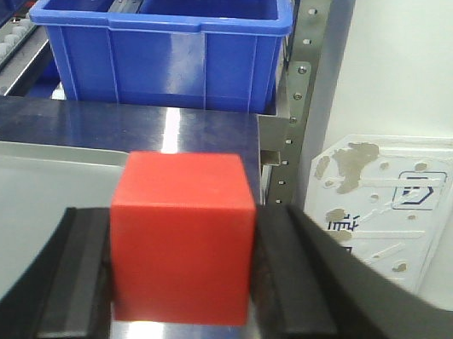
the blue bin near 200,47 is the destination; in depth from the camera, the red block near 184,210 goes farther
Vertical direction in the photo, the blue bin near 200,47 to the red block near 184,210: down.
